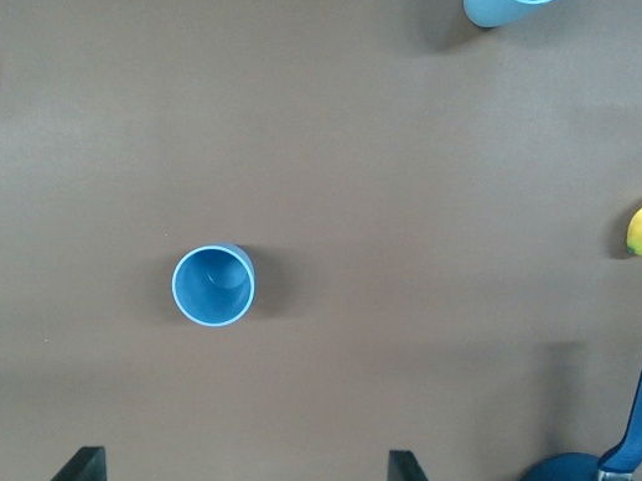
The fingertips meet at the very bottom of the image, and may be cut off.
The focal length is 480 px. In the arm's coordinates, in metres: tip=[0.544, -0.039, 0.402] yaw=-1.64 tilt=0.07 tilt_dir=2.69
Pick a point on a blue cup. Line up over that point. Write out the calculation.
Blue cup: at (215, 275)
Where the gripper would land: (279, 276)
Offset right in the picture ~ -0.074 m
Offset up in the picture ~ 0.002 m
Picture right, in the arm's axes = (cos(yaw), sin(yaw)) = (cos(-1.64), sin(-1.64)) = (-0.069, -0.998)
Picture up, in the arm's axes = (-sin(yaw), cos(yaw)) = (0.998, -0.069)
Move = offset right * picture right + offset up * picture up = -0.074 * (-0.069, -0.998) + 0.002 * (0.998, -0.069) = (0.007, 0.074) m
Target = tip + move = (0.544, -0.039) + (0.007, 0.074) = (0.551, 0.035) m
Length of the move = sqrt(0.007**2 + 0.074**2) = 0.074 m
Already lined up (within 0.02 m)? 0.074 >= 0.02, so no
